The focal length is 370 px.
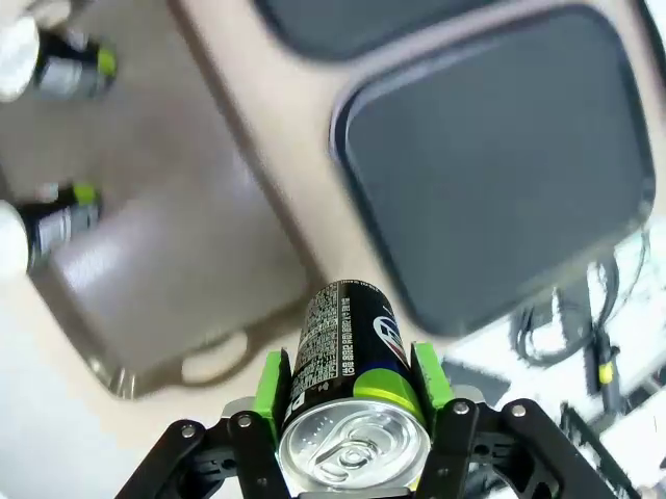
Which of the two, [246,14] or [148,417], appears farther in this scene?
[148,417]

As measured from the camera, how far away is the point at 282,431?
10.3cm

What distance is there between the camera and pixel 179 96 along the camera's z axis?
278 mm

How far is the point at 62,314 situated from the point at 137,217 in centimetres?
14.8

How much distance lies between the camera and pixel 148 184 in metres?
0.303

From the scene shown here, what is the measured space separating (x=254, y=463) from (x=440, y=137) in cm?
30.3

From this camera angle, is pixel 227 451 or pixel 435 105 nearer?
pixel 227 451

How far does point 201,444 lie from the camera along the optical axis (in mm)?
90

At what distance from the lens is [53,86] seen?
187mm

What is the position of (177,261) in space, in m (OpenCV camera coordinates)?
(-0.154, -0.007, 0.332)

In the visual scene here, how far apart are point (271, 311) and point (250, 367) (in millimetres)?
59

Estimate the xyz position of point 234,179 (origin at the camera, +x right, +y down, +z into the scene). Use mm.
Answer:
(-91, -77, 309)

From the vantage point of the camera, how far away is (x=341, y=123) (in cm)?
30.2

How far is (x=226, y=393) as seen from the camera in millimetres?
396

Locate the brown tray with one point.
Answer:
(157, 270)

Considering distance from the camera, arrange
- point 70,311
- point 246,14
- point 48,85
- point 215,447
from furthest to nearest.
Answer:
point 70,311 > point 246,14 > point 48,85 > point 215,447

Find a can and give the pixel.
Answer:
[343,344]

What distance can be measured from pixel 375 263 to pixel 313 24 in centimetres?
22.3

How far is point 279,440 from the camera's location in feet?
0.337
